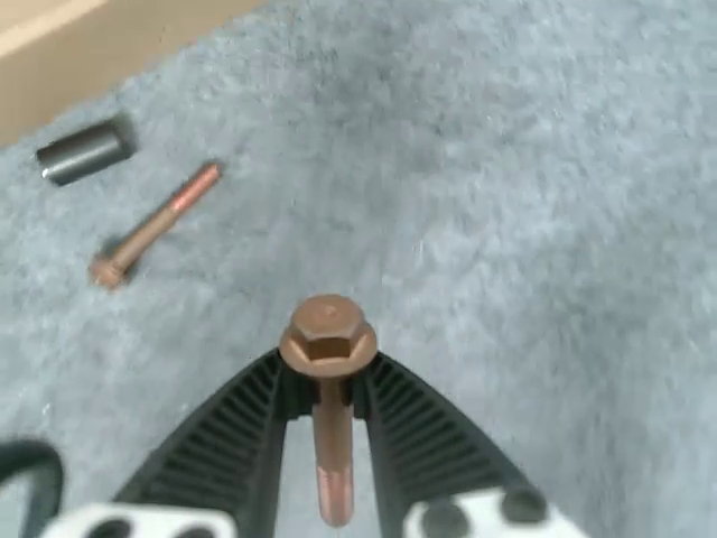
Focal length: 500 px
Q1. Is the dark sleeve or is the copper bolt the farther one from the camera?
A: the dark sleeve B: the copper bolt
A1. A

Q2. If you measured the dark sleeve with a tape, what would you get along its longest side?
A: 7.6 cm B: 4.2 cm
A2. B

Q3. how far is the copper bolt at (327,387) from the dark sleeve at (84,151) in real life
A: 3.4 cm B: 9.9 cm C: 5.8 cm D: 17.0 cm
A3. D

